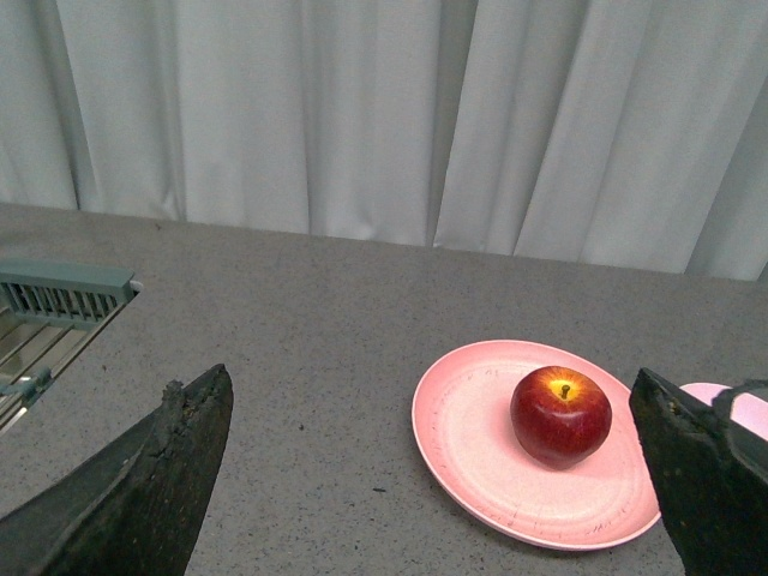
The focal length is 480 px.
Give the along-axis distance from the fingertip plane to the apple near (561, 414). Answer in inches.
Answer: 8.1
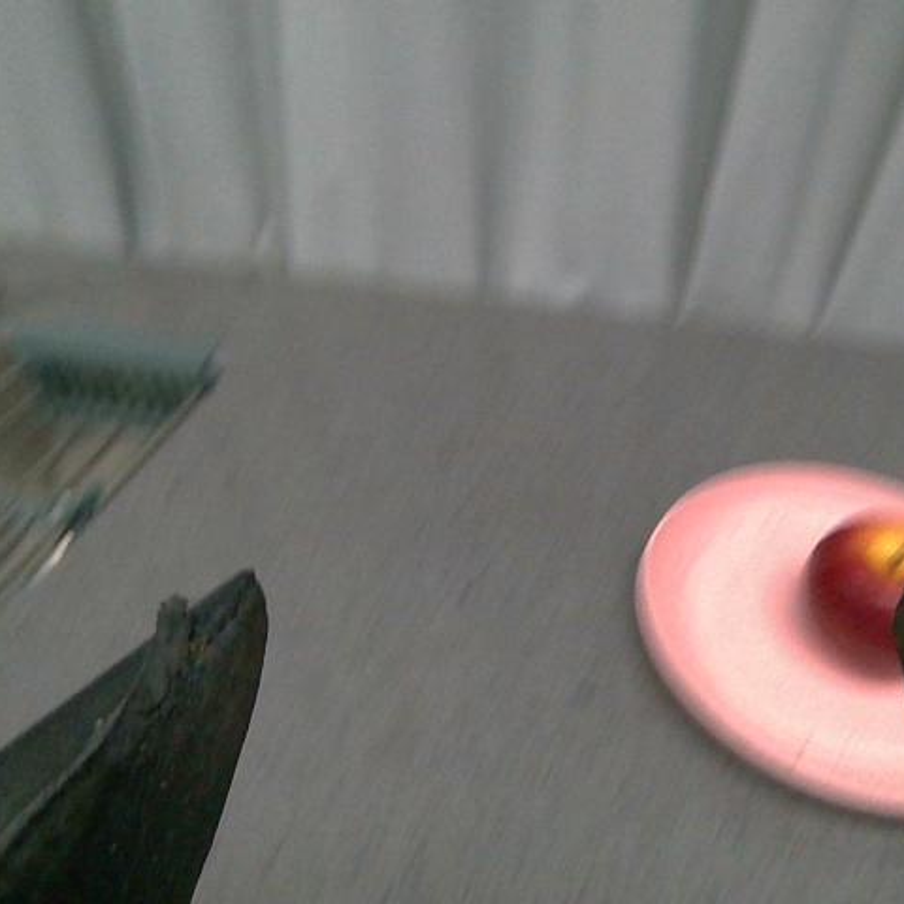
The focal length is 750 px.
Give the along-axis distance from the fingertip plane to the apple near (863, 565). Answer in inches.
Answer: 8.6
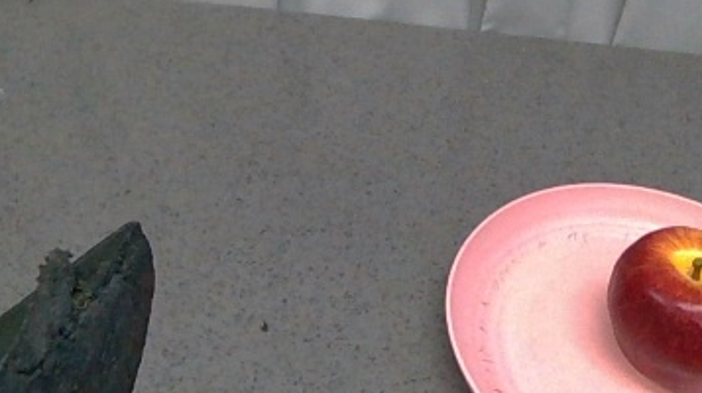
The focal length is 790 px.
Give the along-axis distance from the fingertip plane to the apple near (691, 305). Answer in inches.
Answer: 8.0
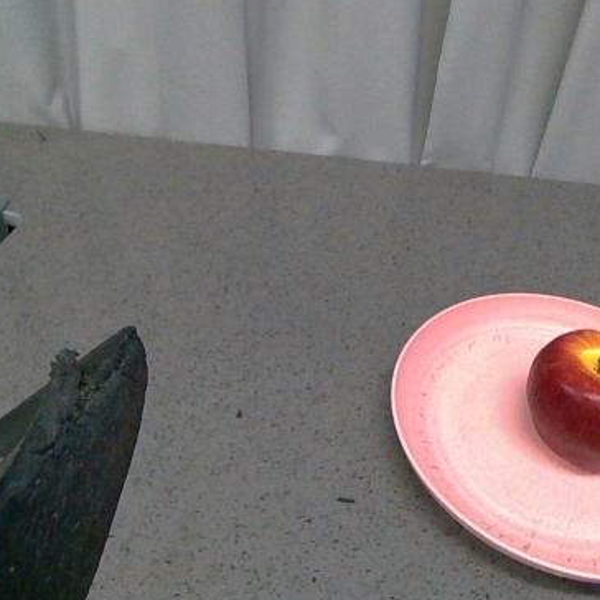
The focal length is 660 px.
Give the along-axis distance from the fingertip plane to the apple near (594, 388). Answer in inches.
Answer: 8.2
